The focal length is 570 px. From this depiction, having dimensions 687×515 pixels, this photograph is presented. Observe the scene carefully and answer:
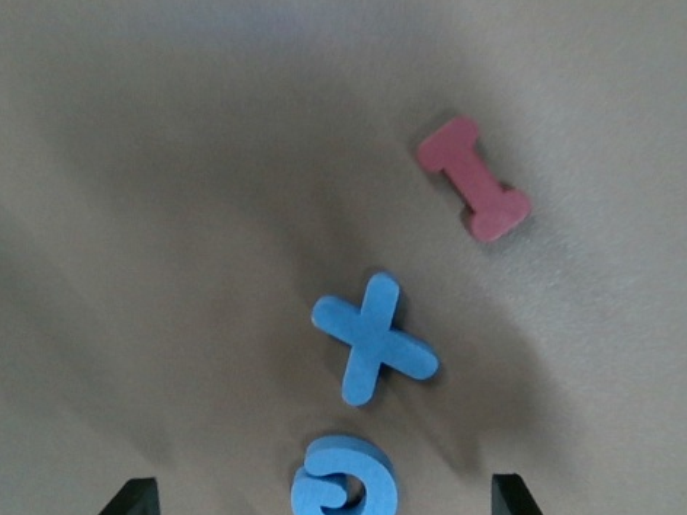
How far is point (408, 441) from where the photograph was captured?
0.545 ft

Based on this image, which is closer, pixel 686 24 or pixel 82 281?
pixel 686 24

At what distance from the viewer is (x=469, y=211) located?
155 mm

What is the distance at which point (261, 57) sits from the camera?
0.15 m

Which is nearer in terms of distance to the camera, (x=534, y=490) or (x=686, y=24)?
(x=686, y=24)

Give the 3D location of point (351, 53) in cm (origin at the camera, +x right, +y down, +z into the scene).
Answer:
(0.2, -5.5, 15.2)

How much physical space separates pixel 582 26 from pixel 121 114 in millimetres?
127

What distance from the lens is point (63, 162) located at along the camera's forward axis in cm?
16.4

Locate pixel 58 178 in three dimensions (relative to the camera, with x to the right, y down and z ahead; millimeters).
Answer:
(-82, -23, 165)

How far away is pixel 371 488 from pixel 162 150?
114 mm

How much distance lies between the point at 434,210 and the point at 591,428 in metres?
0.08

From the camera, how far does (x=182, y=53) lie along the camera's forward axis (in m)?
0.16

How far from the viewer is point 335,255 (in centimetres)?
16.1

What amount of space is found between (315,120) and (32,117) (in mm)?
81

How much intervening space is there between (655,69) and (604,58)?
0.01 metres

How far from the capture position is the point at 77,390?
17.4 centimetres

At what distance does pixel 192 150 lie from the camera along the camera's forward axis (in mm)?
160

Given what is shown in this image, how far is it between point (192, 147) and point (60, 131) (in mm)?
38

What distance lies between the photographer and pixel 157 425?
173mm

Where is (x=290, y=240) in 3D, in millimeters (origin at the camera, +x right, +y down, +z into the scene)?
(-15, -5, 161)
